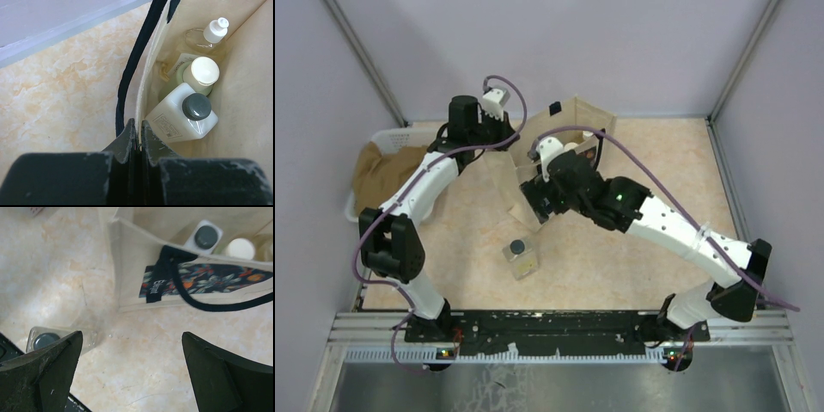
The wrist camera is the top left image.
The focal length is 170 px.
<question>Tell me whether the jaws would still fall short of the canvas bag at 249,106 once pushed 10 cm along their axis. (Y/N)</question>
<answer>N.</answer>
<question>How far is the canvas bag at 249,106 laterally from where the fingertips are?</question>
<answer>Right by 0.134 m.</answer>
